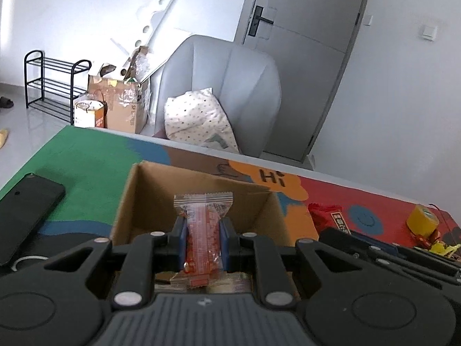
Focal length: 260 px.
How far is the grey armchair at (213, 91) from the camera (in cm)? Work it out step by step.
True size: about 46.5 cm
Opposite edges: (161, 79), (279, 108)
Size in pixels = sqrt((279 - 161)^2 + (108 - 79)^2) = 122 px
Depth = focal length * true size / size in pixels = 260 * 46.5 / 122 = 99.1 cm
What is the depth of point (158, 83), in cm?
180.1
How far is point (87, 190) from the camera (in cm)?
35.6
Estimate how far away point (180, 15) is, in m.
1.634
